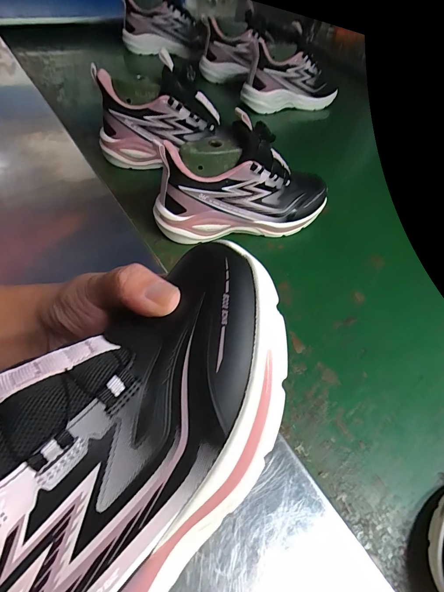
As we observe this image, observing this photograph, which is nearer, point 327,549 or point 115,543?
point 115,543

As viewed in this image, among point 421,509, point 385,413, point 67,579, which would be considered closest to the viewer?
point 67,579

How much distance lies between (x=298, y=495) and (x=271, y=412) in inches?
5.38

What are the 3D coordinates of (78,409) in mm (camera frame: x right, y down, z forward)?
(-55, 44, 128)

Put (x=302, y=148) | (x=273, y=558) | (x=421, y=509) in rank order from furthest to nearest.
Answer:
(x=302, y=148) > (x=421, y=509) > (x=273, y=558)

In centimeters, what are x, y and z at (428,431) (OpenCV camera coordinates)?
(19.9, 13.0, 32.1)

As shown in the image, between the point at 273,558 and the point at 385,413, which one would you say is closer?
the point at 273,558

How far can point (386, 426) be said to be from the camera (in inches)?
12.52

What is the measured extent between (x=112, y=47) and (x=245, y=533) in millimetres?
1221

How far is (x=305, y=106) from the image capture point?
69.3cm

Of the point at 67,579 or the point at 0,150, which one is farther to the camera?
the point at 0,150

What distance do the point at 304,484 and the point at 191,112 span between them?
0.446 meters

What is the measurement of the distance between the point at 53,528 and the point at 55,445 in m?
0.029

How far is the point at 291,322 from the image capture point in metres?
0.374

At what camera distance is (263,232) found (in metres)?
0.444

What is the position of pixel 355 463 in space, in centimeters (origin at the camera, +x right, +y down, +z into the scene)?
(11.7, 14.7, 29.2)

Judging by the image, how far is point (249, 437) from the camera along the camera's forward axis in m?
0.141

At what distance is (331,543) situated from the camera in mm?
230

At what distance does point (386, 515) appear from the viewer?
270 millimetres

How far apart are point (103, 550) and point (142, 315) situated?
0.092 metres

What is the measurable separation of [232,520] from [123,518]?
0.432 ft

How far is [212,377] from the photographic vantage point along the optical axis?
0.461 ft

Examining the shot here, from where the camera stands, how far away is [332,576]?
21.9cm
